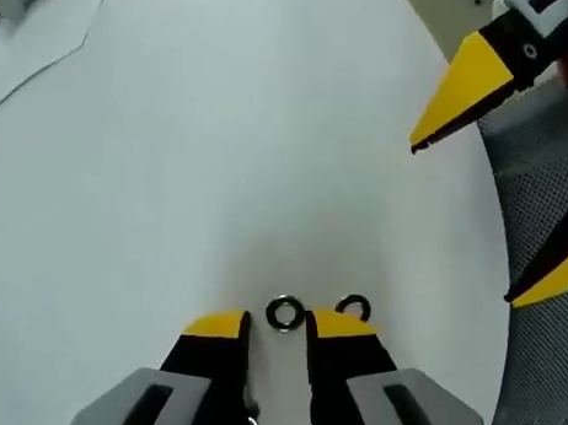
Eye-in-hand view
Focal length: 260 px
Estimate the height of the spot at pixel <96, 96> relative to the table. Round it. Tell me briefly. Relative to the table, the height of the spot at pixel <96, 96> is 0 centimeters.
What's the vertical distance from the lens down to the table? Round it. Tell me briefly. The lens's height over the table is 13 centimeters.
